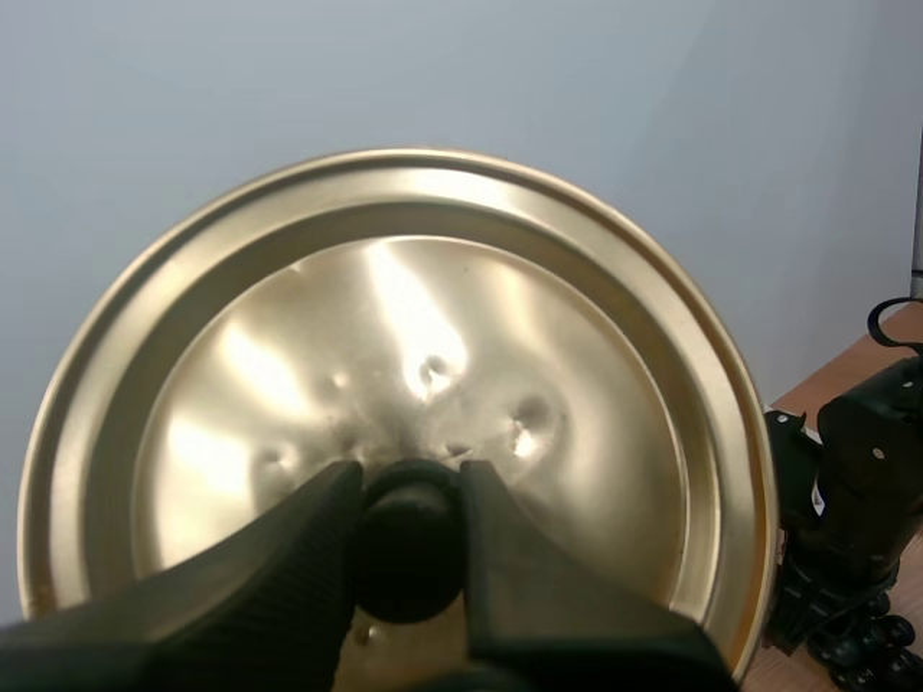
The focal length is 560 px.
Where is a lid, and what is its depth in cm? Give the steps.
Pixel: (377, 309)
Edges: (59, 367), (762, 427)
Size in the image = √((762 - 59)² + (427 - 367)²) = 706 px
True size ≈ 16.6 cm
Depth = focal length · true size / size in the image = 560 · 16.6 / 706 = 13.2 cm
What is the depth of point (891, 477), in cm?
29.4
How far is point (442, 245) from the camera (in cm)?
14.0
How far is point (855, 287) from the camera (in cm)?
64.7
